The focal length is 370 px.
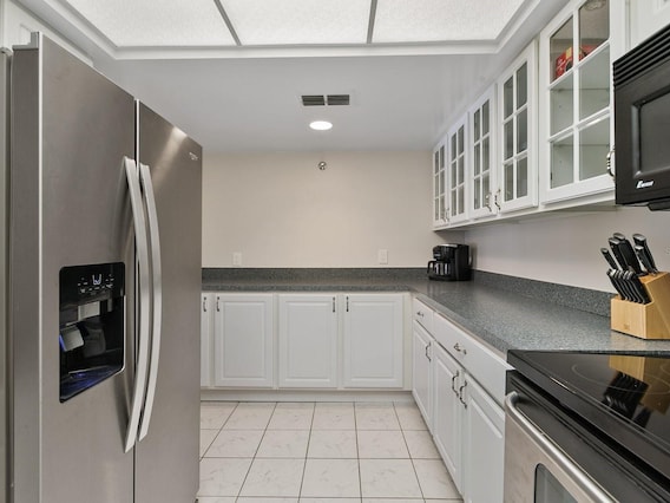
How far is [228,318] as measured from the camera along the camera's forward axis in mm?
2876

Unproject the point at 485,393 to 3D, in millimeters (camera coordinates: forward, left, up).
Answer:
(1353, -542, -512)

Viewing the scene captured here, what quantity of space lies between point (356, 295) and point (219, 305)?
1.05m

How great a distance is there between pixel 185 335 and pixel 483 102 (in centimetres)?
196

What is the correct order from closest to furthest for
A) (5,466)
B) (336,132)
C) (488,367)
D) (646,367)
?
(5,466) < (646,367) < (488,367) < (336,132)

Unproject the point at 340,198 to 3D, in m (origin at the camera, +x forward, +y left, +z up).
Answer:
(3.41, -0.05, 0.48)

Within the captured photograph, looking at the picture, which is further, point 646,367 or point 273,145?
point 273,145

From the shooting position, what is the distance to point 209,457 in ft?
7.00

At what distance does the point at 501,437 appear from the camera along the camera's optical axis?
4.01 ft

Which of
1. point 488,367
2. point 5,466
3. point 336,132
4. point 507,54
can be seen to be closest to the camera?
point 5,466

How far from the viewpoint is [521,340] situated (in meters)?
1.17

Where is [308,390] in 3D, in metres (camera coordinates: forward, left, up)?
(2.92, 0.21, -1.08)

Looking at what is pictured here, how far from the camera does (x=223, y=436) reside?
2392 millimetres

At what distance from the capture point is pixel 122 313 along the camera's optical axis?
100 centimetres

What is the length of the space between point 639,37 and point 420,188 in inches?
94.5

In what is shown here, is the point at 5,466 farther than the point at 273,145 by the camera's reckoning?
No

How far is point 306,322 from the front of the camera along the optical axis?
2.88m

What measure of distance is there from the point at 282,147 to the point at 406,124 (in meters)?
1.12

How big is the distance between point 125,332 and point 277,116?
1840 mm

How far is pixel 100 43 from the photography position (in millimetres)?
1618

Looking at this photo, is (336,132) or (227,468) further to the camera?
(336,132)

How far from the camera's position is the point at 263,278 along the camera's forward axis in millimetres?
3394

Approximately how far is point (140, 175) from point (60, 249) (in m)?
0.35
